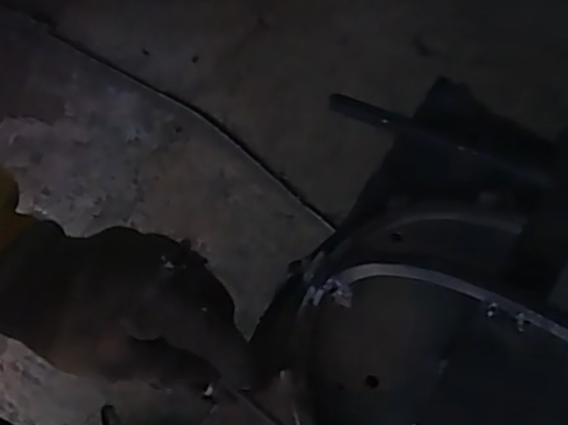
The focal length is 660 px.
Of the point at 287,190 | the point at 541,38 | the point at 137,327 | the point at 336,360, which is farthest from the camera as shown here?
the point at 541,38

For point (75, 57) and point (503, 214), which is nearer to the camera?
point (503, 214)

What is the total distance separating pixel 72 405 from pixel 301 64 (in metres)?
0.892

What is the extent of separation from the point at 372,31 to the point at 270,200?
572 millimetres

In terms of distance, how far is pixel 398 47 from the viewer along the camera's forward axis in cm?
169.6

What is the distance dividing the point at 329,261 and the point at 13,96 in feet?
4.088

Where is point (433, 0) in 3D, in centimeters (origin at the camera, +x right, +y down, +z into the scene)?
(38.2, -54.0, 170.4)

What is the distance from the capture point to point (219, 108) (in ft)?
4.850

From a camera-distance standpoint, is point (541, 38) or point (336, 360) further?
point (541, 38)

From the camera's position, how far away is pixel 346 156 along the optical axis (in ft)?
4.503

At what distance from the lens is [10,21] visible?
1496 mm

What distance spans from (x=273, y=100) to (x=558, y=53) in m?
0.814

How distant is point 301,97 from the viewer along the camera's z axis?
1.486 m

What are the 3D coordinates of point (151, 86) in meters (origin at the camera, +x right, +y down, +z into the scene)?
(-0.300, -0.285, 1.506)

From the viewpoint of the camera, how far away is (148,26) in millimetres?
1582

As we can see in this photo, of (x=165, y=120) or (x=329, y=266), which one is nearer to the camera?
(x=329, y=266)

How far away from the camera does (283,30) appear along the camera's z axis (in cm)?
159.7

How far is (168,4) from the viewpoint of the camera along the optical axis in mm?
1595

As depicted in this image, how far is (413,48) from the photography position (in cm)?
169.4

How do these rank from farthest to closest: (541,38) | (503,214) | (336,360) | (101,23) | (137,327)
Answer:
(541,38) → (101,23) → (503,214) → (336,360) → (137,327)

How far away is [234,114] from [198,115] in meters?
0.080

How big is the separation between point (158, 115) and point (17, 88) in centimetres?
31.1

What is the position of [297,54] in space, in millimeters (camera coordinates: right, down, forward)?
(33, -369, 1557)
